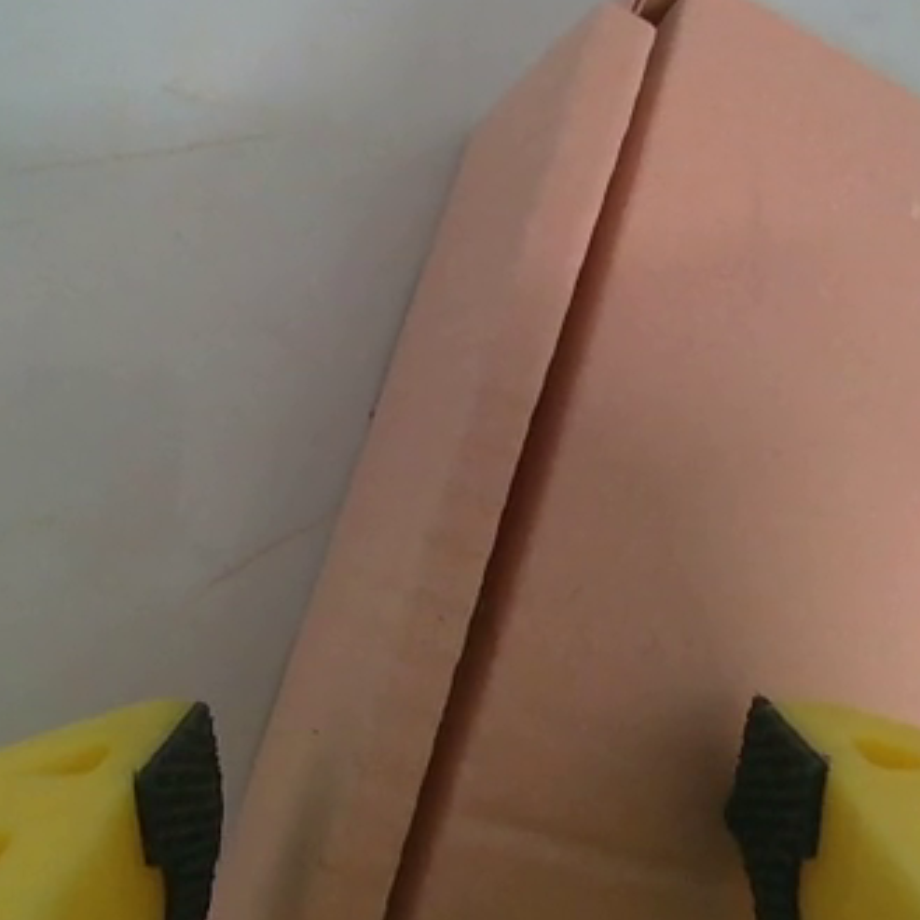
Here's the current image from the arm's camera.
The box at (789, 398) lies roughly 4.7 cm from the fingertips.
